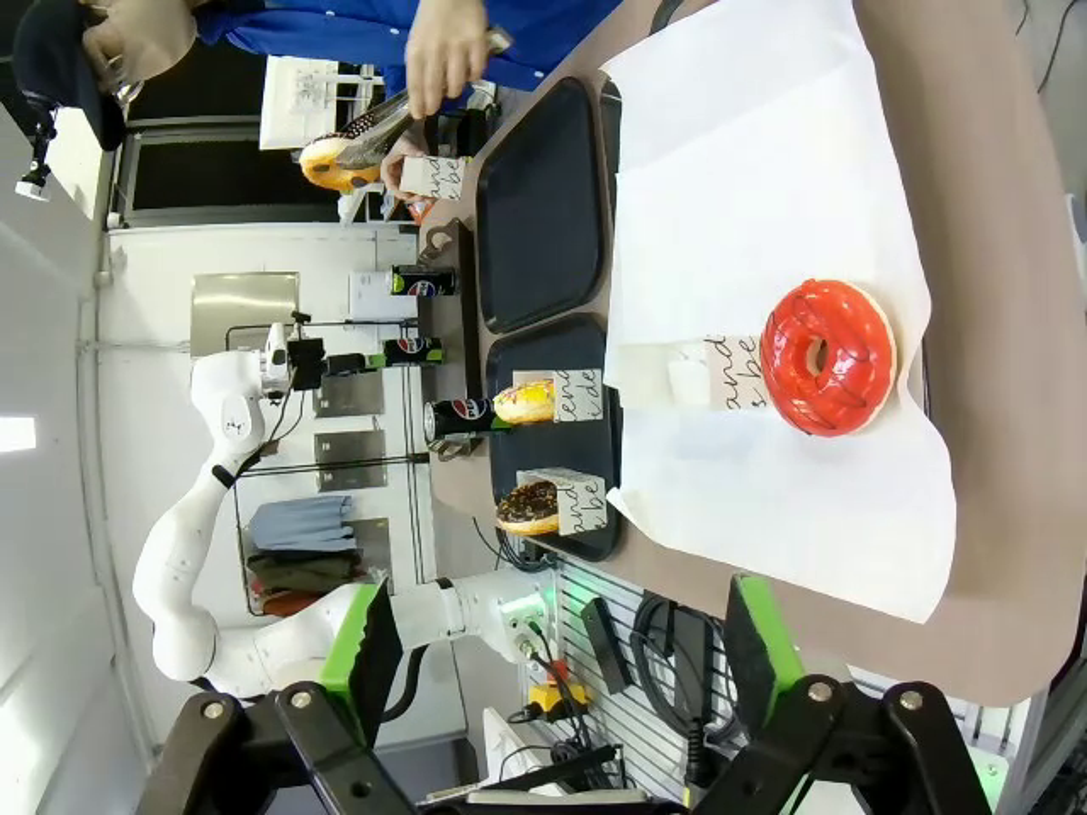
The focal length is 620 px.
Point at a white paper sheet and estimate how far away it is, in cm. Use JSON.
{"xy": [760, 185], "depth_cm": 39.1}
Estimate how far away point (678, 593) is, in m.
0.531
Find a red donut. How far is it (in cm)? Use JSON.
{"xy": [827, 352], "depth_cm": 32.0}
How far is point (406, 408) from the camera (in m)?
4.815
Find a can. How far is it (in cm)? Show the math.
Location: (413, 281)
Endpoints: (389, 281), (457, 281)
Span in the image = 457 - 389 = 68 px
True span ~ 11.5 cm
Depth = focal length * true span / span in the image = 620 * 11.5 / 68 = 104.9 cm
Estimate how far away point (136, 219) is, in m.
4.019
